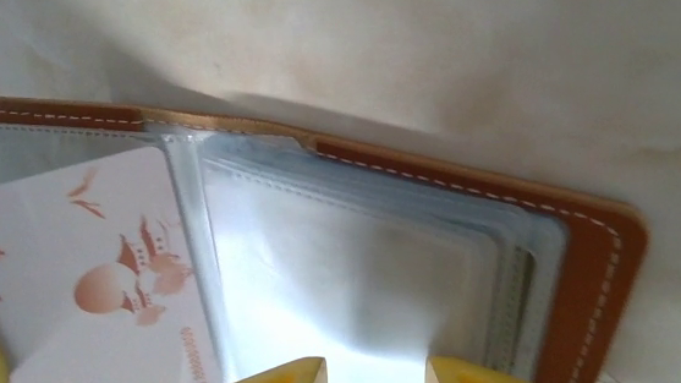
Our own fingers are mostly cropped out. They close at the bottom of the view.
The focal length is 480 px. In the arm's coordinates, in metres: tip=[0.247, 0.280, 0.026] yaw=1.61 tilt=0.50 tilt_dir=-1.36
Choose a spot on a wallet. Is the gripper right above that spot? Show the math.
Wallet: at (407, 256)
Going straight down, the gripper lands at: (386, 364)
Gap right in the picture ≈ 0.004 m
Gap up in the picture ≈ 0.029 m
Picture right, in the arm's axes = (cos(yaw), sin(yaw)) = (cos(1.61), sin(1.61)) = (-0.039, 0.999)
Picture up, in the arm's axes = (-sin(yaw), cos(yaw)) = (-0.999, -0.039)
Move = gap right × picture right + gap up × picture up = 0.004 × (-0.039, 0.999) + 0.029 × (-0.999, -0.039) = (-0.029, 0.003) m
Target = tip + move = (0.247, 0.280) + (-0.029, 0.003) = (0.218, 0.283) m
Length of the move = √((-0.029)² + 0.003²) = 0.029 m
Lined up (within 0.02 m)? 0.029 ≥ 0.02, so no
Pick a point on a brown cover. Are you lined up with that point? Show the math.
Brown cover: at (609, 237)
Going straight down, the gripper lands at: (386, 364)
Gap right in the picture ≈ 0.033 m
Gap up in the picture ≈ 0.035 m
Picture right, in the arm's axes = (cos(yaw), sin(yaw)) = (cos(1.61), sin(1.61)) = (-0.039, 0.999)
Picture up, in the arm's axes = (-sin(yaw), cos(yaw)) = (-0.999, -0.039)
Move = gap right × picture right + gap up × picture up = 0.033 × (-0.039, 0.999) + 0.035 × (-0.999, -0.039) = (-0.036, 0.032) m
Target = tip + move = (0.247, 0.280) + (-0.036, 0.032) = (0.211, 0.312) m
Length of the move = √((-0.036)² + 0.032²) = 0.048 m
Lined up (within 0.02 m)? 0.048 ≥ 0.02, so no
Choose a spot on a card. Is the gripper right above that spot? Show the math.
Card: at (93, 307)
Going straight down, the gripper lands at: (386, 364)
Gap right in the picture ≈ -0.055 m
Gap up in the picture ≈ 0.009 m
Picture right, in the arm's axes = (cos(yaw), sin(yaw)) = (cos(1.61), sin(1.61)) = (-0.039, 0.999)
Picture up, in the arm's axes = (-sin(yaw), cos(yaw)) = (-0.999, -0.039)
Move = gap right × picture right + gap up × picture up = -0.055 × (-0.039, 0.999) + 0.009 × (-0.999, -0.039) = (-0.007, -0.055) m
Target = tip + move = (0.247, 0.280) + (-0.007, -0.055) = (0.240, 0.225) m
Length of the move = √((-0.007)² + (-0.055)²) = 0.055 m
Lined up (within 0.02 m)? 0.055 ≥ 0.02, so no
